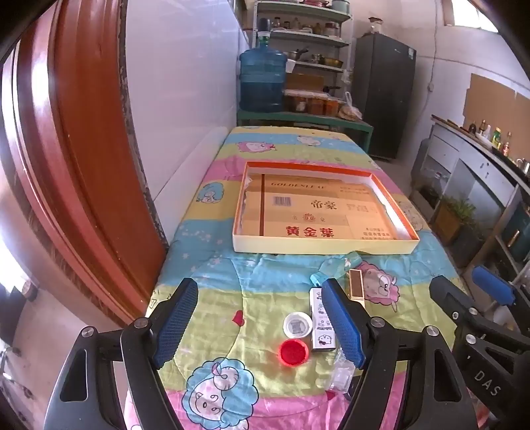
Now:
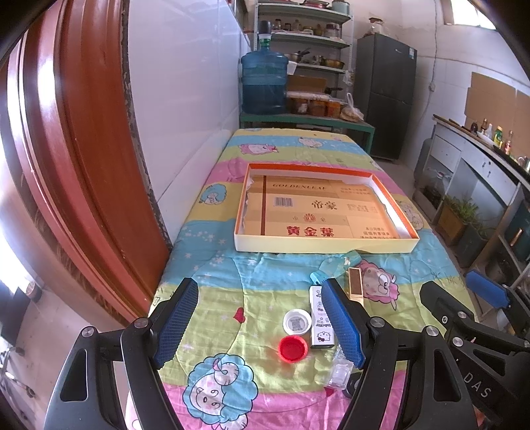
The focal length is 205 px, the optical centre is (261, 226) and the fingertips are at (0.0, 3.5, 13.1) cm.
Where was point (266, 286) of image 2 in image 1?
[265, 288]
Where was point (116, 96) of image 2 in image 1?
[111, 91]
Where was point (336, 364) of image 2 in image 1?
[337, 367]
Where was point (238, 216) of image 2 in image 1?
[236, 216]
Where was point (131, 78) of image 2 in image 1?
[127, 73]
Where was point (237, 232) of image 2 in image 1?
[235, 232]
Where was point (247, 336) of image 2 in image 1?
[246, 340]
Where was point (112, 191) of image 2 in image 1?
[105, 190]
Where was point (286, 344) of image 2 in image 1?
[287, 348]
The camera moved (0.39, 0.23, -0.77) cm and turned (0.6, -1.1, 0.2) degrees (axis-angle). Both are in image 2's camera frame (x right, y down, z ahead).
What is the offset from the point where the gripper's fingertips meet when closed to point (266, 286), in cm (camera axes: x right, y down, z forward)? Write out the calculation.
In image 1: (265, 288)
Lens distortion: small
Without the rotation = (265, 288) rotated by (-0.6, 1.1, -0.2) degrees = (269, 290)
Disparity in y = 290 - 286 = 4 px, too small to triangulate
Depth ≈ 25.0 cm
Right of the camera ≈ 0.7 cm
Down from the camera ≈ 7.5 cm
From the fingertips = (right, down, depth) - fingertips = (0.7, 7.5, 25.0) - (0.0, 3.5, 13.1) = (0.7, 4.0, 11.9) cm
Would the fingertips close on that exact spot? no
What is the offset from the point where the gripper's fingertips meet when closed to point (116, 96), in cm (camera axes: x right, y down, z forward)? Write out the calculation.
In image 1: (111, 91)
Lens distortion: too large to triangulate
Depth ≈ 13.4 cm
Right of the camera ≈ -14.5 cm
Down from the camera ≈ -13.0 cm
From the fingertips = (right, down, depth) - fingertips = (-14.5, -13.0, 13.4) - (0.0, 3.5, 13.1) = (-14.5, -16.5, 0.3) cm
Would the fingertips close on that exact spot? no
